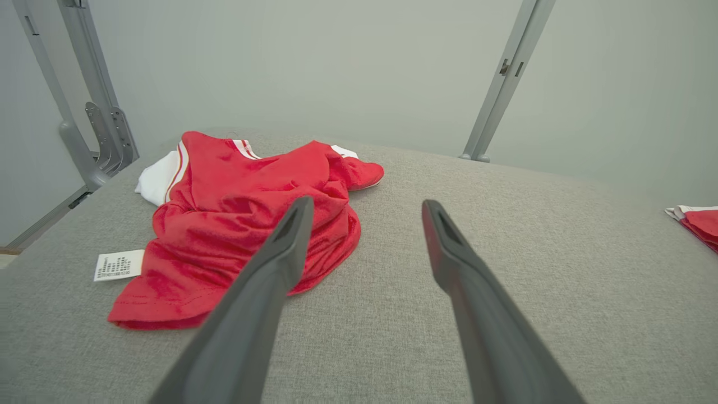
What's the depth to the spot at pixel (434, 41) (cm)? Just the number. 56.0
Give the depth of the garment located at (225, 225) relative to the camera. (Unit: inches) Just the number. 7.3
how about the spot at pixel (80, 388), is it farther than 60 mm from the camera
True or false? true
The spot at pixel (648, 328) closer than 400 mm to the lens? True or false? true
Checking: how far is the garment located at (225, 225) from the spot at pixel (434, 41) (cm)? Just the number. 56.3
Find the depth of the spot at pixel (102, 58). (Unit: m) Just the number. 0.516
